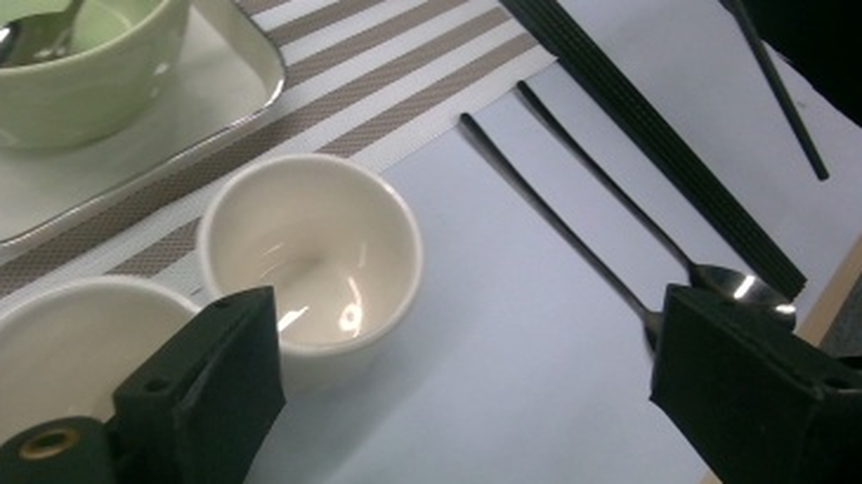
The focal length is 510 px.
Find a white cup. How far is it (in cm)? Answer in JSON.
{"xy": [312, 258], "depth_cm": 20.3}
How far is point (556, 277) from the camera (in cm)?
24.2
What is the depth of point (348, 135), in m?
0.24
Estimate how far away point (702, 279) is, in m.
0.26
